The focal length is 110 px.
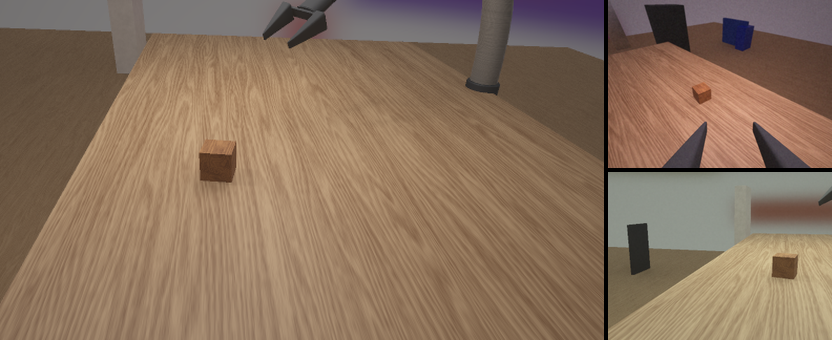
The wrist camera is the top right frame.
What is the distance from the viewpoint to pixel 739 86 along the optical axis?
1.613ft

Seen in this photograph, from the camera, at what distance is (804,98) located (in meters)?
1.54

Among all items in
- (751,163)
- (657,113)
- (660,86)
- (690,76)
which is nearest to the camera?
(751,163)

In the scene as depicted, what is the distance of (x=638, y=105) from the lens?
0.39 meters

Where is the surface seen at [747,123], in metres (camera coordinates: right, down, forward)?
(0.084, 0.120, 0.347)

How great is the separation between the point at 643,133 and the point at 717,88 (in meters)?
0.28

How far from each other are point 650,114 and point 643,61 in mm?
424

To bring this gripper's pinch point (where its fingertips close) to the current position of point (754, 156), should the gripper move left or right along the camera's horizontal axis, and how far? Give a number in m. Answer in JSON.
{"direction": "right", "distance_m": 0.072}

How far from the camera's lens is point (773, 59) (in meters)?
2.49

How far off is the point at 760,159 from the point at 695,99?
26.9 cm

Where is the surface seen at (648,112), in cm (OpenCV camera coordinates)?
(-23.4, 9.4, 37.0)

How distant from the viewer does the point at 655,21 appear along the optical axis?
66.15 inches

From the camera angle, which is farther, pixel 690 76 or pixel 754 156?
pixel 690 76

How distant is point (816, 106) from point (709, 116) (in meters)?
1.65

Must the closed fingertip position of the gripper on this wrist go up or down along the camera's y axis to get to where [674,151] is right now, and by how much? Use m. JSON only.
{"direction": "down", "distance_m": 0.110}

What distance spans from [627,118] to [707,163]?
0.28 m

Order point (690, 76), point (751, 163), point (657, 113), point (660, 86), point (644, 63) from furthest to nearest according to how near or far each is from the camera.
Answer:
point (644, 63)
point (690, 76)
point (660, 86)
point (657, 113)
point (751, 163)

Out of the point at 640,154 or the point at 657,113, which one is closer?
the point at 640,154

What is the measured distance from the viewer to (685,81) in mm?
505

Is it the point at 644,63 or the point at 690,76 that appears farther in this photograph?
the point at 644,63

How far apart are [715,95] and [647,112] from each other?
0.776 ft

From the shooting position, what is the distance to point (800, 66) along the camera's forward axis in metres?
2.26

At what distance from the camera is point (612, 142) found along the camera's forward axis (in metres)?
0.29

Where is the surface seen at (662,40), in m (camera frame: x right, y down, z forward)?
(-0.931, -0.710, 1.847)

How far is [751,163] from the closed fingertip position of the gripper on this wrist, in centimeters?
18.1

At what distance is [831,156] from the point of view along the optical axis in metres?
0.28

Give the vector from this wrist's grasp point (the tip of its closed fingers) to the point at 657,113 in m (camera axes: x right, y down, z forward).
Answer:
(-0.217, 0.039, 0.217)
